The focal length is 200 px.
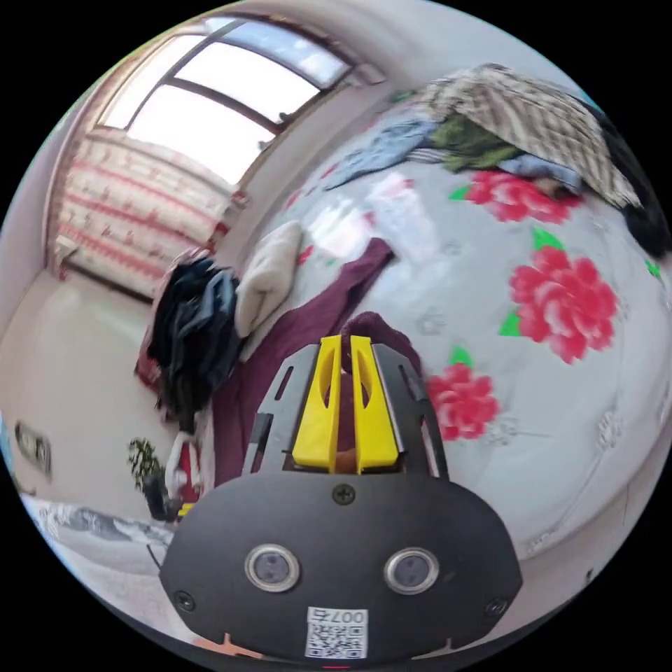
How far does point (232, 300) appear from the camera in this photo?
679 millimetres

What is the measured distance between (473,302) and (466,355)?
6.9 centimetres

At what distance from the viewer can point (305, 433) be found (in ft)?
0.22

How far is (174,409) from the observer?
0.84 meters

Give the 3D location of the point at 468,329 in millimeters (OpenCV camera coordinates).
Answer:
(158, -15, 204)

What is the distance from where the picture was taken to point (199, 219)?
4.362 feet

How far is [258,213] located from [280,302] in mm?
1470

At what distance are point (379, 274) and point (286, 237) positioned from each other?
44.8cm

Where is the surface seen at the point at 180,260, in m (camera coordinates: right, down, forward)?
(-0.502, -0.258, 0.479)

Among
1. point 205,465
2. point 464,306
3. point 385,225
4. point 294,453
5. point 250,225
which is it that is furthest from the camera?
point 250,225

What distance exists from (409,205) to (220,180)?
1.80 metres

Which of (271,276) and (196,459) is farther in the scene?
(196,459)

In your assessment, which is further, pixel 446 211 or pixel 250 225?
pixel 250 225

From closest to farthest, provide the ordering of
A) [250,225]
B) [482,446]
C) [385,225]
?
1. [482,446]
2. [385,225]
3. [250,225]

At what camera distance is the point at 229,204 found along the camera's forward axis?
1311 millimetres

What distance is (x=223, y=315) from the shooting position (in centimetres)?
63.5

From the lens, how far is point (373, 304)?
0.33m

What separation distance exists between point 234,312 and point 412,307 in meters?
0.63

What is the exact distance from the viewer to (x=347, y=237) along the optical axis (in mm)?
472

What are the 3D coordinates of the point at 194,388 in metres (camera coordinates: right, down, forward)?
(-0.747, 0.247, 0.853)

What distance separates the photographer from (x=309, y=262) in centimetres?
57.9

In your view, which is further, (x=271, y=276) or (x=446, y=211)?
(x=271, y=276)

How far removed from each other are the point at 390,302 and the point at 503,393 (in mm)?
208
